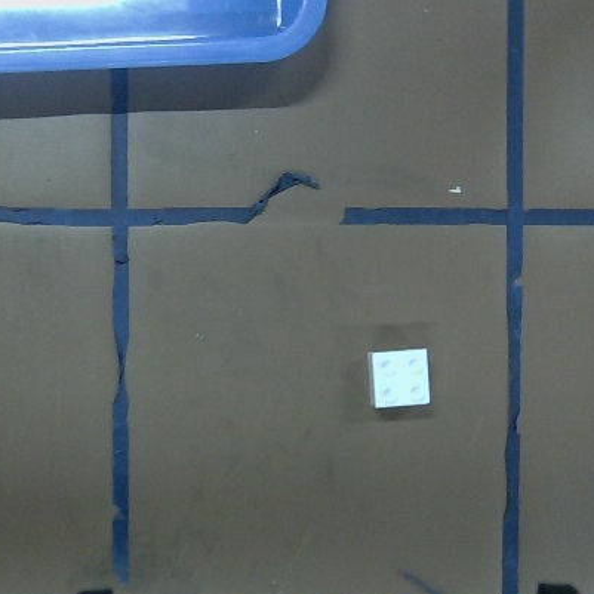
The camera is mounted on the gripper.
The white block width?
Somewhere near 0.033 m.

